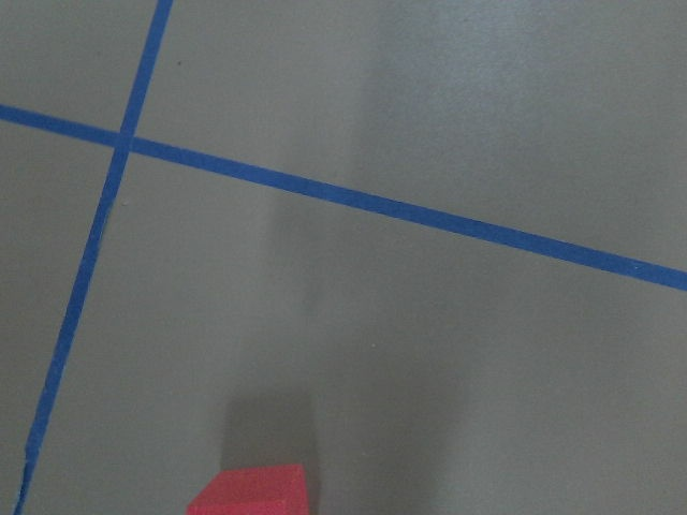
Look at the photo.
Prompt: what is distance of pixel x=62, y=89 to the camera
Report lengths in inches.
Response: 12.5

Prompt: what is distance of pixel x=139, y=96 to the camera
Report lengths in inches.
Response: 12.3

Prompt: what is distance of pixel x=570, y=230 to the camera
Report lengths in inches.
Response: 11.1

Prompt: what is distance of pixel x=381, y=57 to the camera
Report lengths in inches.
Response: 11.7

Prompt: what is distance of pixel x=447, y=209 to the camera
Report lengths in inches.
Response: 11.4

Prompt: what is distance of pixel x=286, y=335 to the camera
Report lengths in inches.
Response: 11.6

